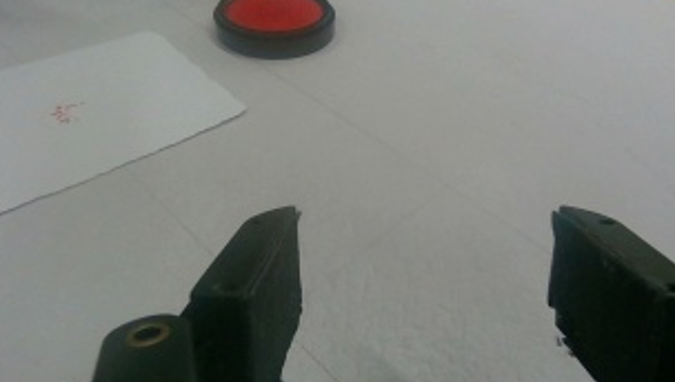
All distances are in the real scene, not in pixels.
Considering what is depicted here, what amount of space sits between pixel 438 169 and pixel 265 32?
0.128 meters

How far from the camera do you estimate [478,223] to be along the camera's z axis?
187 mm

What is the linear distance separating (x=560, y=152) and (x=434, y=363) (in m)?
0.127

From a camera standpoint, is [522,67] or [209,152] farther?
[522,67]

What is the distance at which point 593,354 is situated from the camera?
0.079 m

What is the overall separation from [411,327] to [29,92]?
214 mm

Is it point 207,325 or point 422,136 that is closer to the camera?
point 207,325

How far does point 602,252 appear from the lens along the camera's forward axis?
76 millimetres

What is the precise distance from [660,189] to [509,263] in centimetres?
8.8

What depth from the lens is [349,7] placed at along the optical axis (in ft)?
1.054

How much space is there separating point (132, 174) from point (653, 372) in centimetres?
19.4

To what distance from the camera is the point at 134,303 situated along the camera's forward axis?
0.162 metres

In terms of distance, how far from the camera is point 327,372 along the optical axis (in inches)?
5.65

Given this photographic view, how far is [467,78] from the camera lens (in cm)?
26.3

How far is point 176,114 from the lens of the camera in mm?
235

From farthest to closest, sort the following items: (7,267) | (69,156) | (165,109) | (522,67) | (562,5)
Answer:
(562,5), (522,67), (165,109), (69,156), (7,267)

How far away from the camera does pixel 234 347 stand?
0.238 ft

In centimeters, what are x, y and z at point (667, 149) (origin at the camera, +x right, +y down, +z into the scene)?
(16.0, -2.0, 22.1)

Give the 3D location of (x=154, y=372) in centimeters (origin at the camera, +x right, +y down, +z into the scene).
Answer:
(-2.3, 2.3, 6.2)

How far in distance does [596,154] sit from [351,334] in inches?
5.83

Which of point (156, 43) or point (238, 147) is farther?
point (156, 43)

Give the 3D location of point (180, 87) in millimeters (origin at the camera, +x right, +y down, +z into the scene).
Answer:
(-77, -51, 251)

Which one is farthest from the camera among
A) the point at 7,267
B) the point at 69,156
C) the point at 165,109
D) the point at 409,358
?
the point at 165,109
